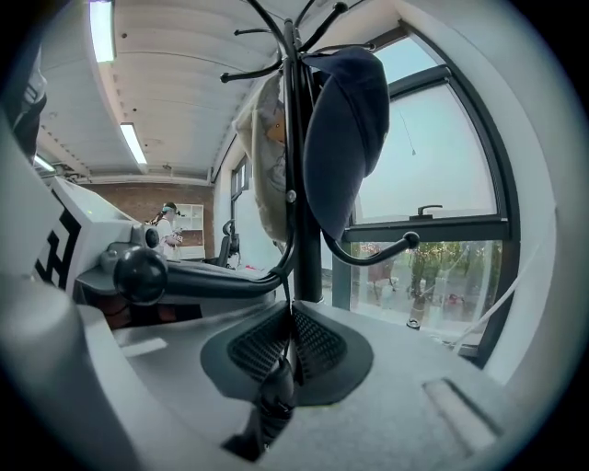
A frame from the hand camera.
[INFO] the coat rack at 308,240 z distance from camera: 13.2 centimeters
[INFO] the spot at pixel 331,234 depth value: 11.3 centimeters
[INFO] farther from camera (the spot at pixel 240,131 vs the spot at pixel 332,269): the spot at pixel 332,269
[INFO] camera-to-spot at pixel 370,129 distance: 8.6 centimeters
